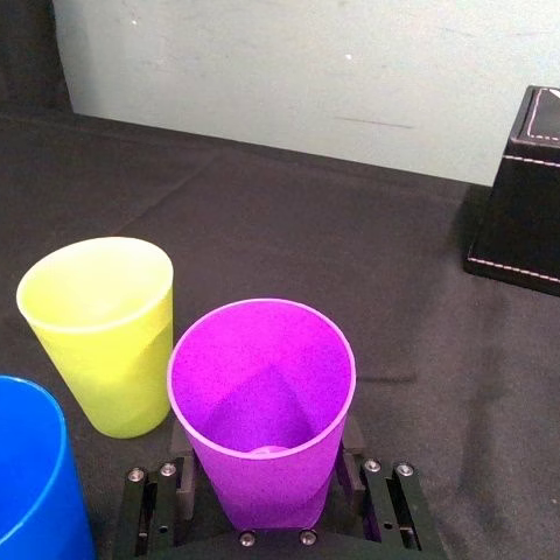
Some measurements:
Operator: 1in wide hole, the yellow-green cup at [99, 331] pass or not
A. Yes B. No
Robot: B
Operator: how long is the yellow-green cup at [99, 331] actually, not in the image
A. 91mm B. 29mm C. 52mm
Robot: A
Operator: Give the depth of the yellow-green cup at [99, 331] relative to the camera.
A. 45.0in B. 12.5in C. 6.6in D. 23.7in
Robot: C
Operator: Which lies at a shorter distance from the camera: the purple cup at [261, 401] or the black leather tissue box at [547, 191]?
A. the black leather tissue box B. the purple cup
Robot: B
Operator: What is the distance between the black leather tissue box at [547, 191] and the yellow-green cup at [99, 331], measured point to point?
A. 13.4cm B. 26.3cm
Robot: B
